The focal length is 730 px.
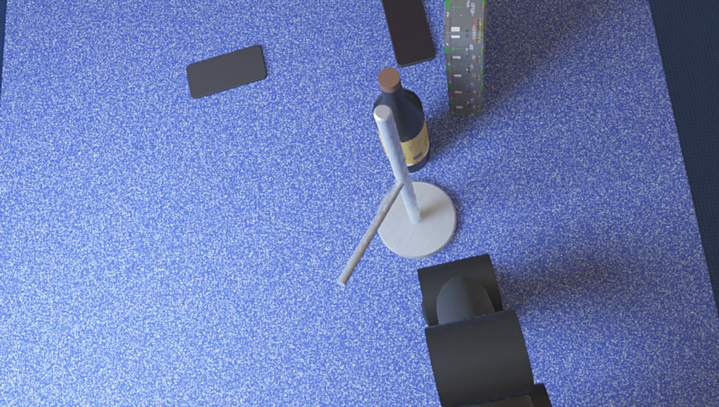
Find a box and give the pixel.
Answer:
(465, 54)

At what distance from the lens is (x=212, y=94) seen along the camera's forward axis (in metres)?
1.349

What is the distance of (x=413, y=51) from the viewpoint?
130.4 cm

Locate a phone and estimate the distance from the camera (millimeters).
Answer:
(226, 71), 1351 millimeters

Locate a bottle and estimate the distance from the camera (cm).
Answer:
(404, 119), 105.3 cm

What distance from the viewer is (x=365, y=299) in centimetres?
120.3

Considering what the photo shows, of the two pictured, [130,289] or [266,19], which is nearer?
[130,289]

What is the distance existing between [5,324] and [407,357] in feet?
2.356

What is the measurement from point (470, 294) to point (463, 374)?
163 mm

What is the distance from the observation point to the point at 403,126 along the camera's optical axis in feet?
3.487

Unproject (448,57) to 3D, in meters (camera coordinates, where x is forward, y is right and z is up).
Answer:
(1.058, 0.131, 0.213)

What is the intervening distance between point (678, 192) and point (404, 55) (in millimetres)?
519

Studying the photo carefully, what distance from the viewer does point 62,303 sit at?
1.284 meters

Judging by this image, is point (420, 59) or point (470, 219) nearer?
point (470, 219)

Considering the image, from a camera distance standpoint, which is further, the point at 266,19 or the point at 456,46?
the point at 266,19

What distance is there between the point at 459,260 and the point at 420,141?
8.56 inches

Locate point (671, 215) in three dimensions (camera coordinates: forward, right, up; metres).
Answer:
(1.164, 0.502, -0.020)

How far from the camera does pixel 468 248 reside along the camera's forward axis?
47.26 inches

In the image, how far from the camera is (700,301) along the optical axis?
44.19 inches

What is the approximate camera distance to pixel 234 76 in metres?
1.345
